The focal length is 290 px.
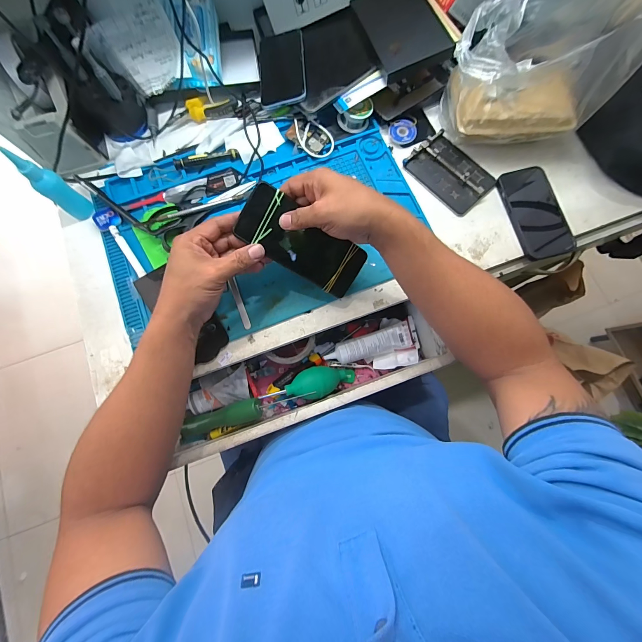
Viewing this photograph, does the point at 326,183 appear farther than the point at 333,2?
No

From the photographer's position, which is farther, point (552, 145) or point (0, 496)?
point (0, 496)

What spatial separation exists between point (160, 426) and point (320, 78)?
664mm

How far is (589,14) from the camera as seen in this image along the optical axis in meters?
0.354

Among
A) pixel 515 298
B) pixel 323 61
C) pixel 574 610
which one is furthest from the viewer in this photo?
pixel 323 61

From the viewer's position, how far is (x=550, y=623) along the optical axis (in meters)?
0.150

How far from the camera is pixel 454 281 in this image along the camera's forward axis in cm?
31.1

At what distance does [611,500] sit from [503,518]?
68 mm

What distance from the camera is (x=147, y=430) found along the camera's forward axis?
32.0 centimetres

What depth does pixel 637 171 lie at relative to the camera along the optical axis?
43.5cm

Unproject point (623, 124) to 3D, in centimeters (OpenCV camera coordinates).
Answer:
(42.7, -27.7, 41.4)

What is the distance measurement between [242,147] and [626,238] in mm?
816

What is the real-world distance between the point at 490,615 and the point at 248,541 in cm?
17.9

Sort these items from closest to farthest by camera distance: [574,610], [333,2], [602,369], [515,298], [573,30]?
[574,610]
[515,298]
[573,30]
[333,2]
[602,369]

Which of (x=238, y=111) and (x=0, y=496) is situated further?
(x=0, y=496)

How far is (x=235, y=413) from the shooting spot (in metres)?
0.457

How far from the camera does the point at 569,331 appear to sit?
119.5cm

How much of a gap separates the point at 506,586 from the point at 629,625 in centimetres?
5.2

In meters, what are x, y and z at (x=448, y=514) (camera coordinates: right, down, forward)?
(0.097, 0.148, 0.224)

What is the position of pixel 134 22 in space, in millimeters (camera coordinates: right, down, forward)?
(-275, -439, 431)

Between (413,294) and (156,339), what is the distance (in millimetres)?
302

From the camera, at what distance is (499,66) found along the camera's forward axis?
1.203ft

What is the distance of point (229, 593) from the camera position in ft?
0.681
